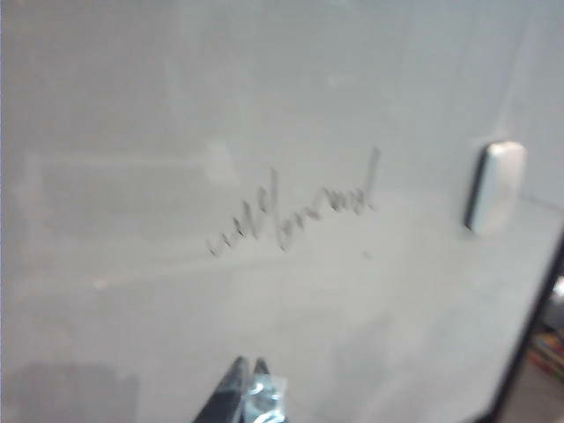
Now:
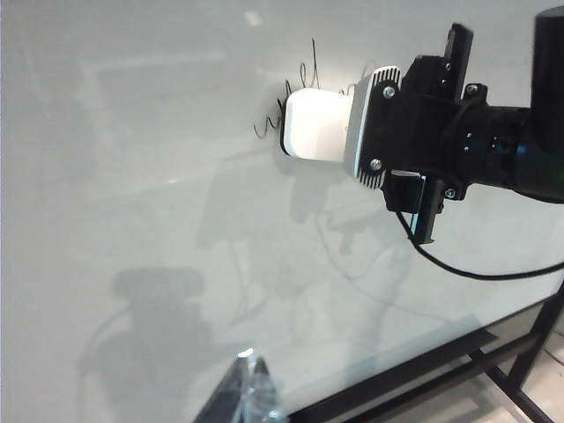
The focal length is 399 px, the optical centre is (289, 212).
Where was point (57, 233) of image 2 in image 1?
out of view
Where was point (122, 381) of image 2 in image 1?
out of view
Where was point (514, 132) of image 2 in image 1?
moved
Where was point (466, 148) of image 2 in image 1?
moved
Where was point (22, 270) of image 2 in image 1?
out of view
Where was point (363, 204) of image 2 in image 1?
[314, 321]
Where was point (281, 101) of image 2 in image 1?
[238, 220]
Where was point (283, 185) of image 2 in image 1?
[234, 301]
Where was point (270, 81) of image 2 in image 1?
[230, 200]
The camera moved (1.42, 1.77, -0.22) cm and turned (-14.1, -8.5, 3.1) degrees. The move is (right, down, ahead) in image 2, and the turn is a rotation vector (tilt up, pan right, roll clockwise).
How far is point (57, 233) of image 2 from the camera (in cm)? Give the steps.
Match in image 1: out of view, so can't triangulate
Depth ≈ 33.6 cm
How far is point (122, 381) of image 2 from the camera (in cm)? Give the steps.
Match in image 1: out of view, so can't triangulate
Depth ≈ 43.7 cm
